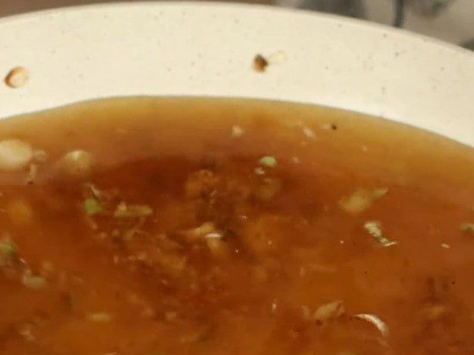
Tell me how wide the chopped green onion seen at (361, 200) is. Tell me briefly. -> roughly 8 mm
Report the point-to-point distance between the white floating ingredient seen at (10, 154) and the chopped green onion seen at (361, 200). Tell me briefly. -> About 128 mm apart.
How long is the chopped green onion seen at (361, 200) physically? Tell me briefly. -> Looks like 17 mm.
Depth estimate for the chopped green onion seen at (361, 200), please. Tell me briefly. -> Looks like 539 mm.
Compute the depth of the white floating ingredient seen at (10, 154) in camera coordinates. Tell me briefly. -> It's 550 mm away.
